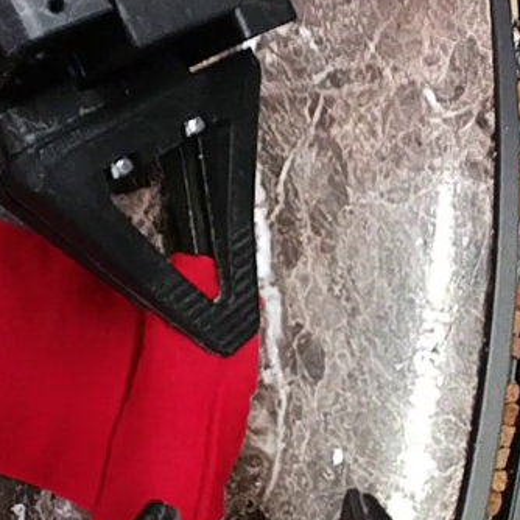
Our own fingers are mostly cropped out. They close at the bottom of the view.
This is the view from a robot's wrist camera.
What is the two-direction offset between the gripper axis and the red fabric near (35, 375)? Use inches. 2.8 inches left; 0.8 inches down
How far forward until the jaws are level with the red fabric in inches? 2.6 inches
